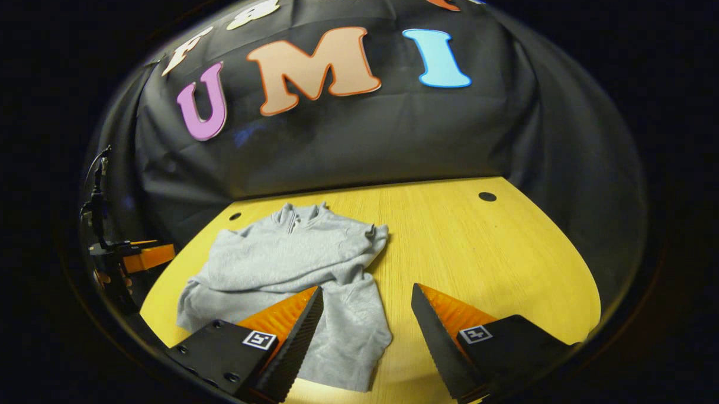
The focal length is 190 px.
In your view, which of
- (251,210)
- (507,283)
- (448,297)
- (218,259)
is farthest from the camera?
(251,210)

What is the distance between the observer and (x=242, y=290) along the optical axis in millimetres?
286

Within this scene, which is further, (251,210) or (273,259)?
(251,210)

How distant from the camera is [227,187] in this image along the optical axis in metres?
0.65

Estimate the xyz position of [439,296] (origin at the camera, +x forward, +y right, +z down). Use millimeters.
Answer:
(112, 57, 76)

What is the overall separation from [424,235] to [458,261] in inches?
4.10

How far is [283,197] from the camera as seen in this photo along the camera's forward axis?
2.227 ft

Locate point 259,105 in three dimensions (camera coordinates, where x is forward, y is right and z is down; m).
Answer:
(0.479, -0.323, -0.358)

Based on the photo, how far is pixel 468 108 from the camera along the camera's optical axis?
18.30 inches

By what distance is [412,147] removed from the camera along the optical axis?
0.56 metres

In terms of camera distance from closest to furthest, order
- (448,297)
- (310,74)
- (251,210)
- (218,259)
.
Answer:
(448,297) < (218,259) < (310,74) < (251,210)

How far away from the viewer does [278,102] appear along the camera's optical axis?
483 millimetres

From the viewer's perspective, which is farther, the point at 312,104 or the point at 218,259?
the point at 312,104

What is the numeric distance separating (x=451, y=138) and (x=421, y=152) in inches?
4.53

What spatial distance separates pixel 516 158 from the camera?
1.668 ft

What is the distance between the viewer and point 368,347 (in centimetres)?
17.7

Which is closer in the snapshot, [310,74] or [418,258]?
[418,258]

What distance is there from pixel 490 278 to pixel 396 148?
0.48m

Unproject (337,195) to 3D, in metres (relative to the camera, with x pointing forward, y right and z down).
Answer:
(0.629, -0.075, -0.025)

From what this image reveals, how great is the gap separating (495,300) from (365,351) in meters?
0.21

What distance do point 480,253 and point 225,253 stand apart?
0.54 m

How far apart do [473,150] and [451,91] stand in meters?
0.23

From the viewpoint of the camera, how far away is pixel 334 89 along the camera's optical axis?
479 mm
